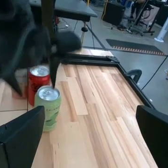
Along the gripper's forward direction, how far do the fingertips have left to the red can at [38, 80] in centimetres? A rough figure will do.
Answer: Approx. 30 centimetres.
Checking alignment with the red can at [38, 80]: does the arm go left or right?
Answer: Left.
